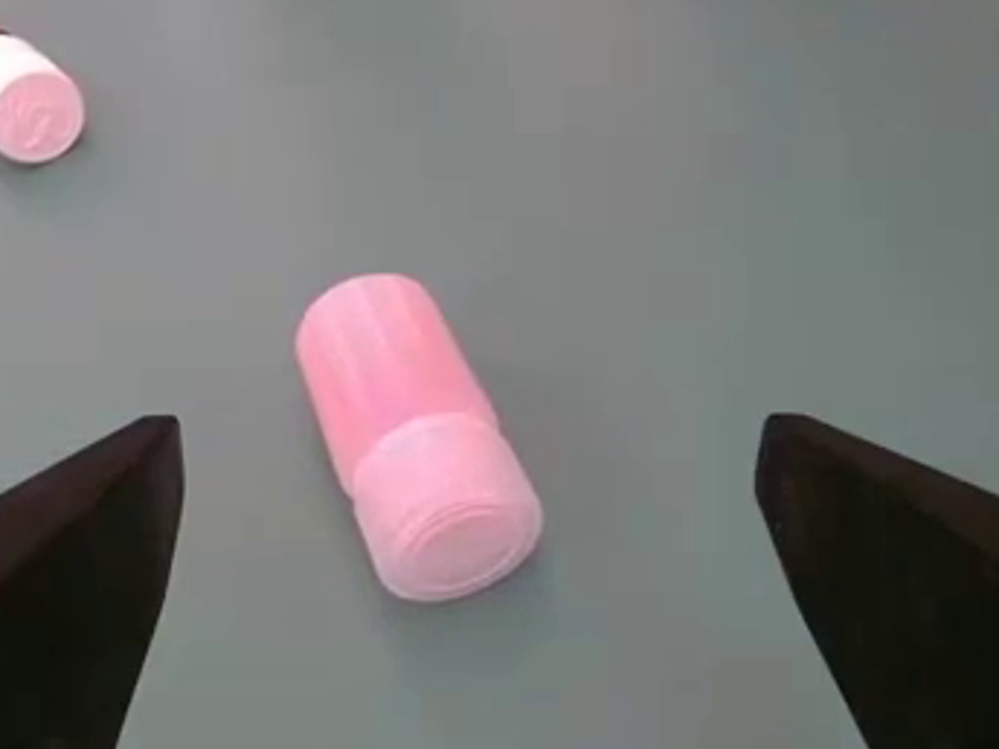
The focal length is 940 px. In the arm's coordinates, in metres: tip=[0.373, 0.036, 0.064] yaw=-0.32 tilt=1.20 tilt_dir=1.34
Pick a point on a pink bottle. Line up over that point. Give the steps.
Pink bottle: at (448, 512)
Spot straight below the gripper: (539, 726)
Offset right in the picture ≈ -0.010 m
Offset up in the picture ≈ 0.026 m
Picture right, in the arm's axes = (cos(yaw), sin(yaw)) = (cos(-0.32), sin(-0.32)) = (0.949, -0.315)
Picture up, in the arm's axes = (-sin(yaw), cos(yaw)) = (0.315, 0.949)
Move = offset right × picture right + offset up × picture up = -0.010 × (0.949, -0.315) + 0.026 × (0.315, 0.949) = (-0.001, 0.028) m
Target = tip + move = (0.373, 0.036) + (-0.001, 0.028) = (0.372, 0.064) m
Length of the move = √((-0.001)² + 0.028²) = 0.028 m
Lined up before the move (within 0.02 m)? 0.028 ≥ 0.02, so no
